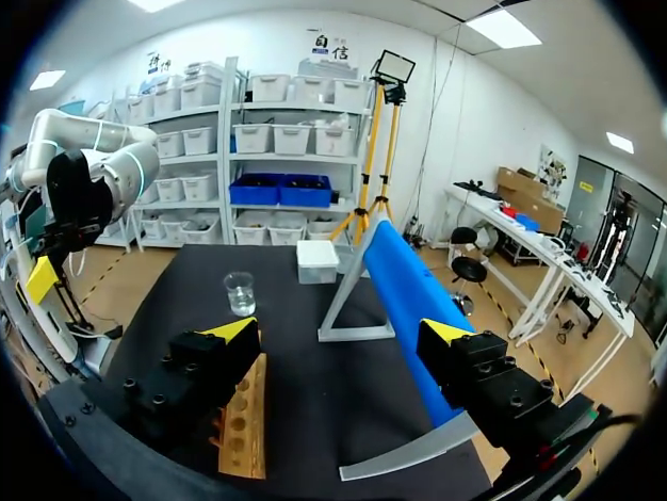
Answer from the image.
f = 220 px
In this picture, how far from the camera is pixel x=454, y=261 in cm?
Answer:
Estimated at 160 centimetres.
In this picture, how far from the camera is pixel x=469, y=165 in cm?
Answer:
Estimated at 237 centimetres.
In this picture, how far from the camera is pixel x=359, y=119 in cm?
Answer:
Estimated at 192 centimetres.
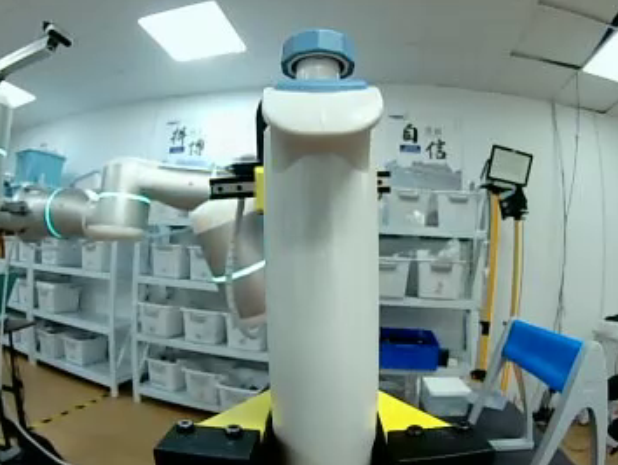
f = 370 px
In this picture, how far from the camera is pixel x=526, y=319 in cm?
Answer:
Estimated at 239 centimetres.
In this picture, how far from the camera is pixel x=88, y=158 in cm?
Answer:
Estimated at 334 centimetres.
In this picture, how far from the camera is pixel x=103, y=121 in cm?
Answer:
Estimated at 336 centimetres.
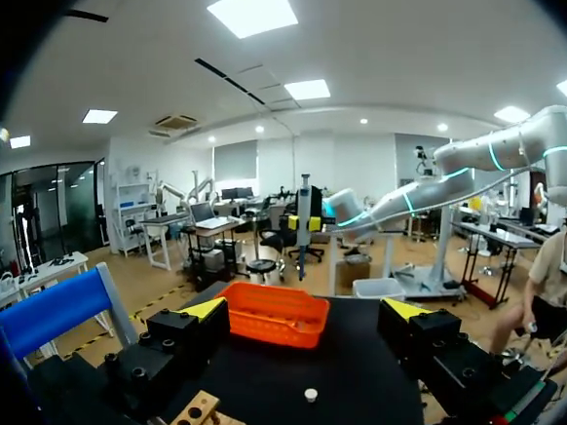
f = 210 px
In this picture, how far from the camera is pixel x=283, y=302 in cm?
Answer:
Estimated at 55 centimetres.
In this picture, how far from the camera is pixel x=357, y=326 in cm?
Answer:
Estimated at 47 centimetres.
In this picture, how far from the camera is pixel x=387, y=104 in cm?
Answer:
Estimated at 299 centimetres.
